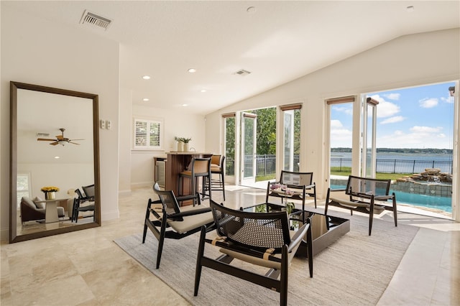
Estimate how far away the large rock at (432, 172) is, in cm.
554.3
